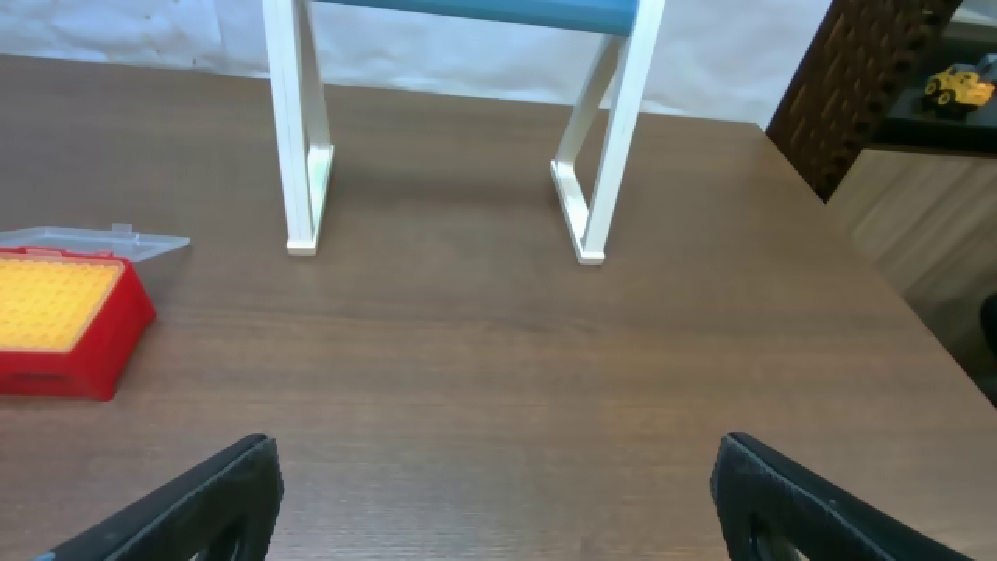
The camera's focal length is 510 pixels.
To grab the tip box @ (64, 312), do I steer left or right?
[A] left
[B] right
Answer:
A
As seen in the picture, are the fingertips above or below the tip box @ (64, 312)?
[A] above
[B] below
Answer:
B
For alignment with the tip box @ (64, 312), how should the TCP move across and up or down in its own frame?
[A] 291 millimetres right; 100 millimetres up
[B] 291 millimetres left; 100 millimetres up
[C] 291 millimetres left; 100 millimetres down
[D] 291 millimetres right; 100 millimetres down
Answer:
C
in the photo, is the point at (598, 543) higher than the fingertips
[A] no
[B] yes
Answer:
A
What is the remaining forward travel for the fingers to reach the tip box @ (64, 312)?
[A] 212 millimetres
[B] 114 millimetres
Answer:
A
